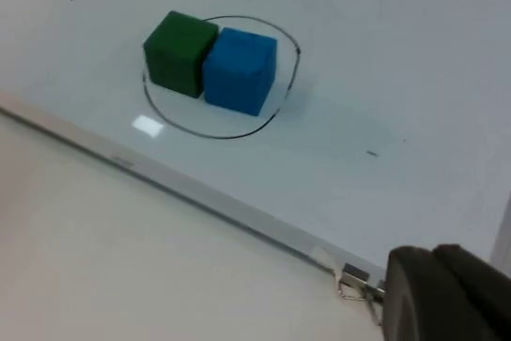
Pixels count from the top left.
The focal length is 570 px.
The physical width of the green cube at 178,47 comes out to 5.4cm.
In the real scene, the blue cube at 240,64 and the green cube at 178,47 are separated by 6.0cm, point to point.
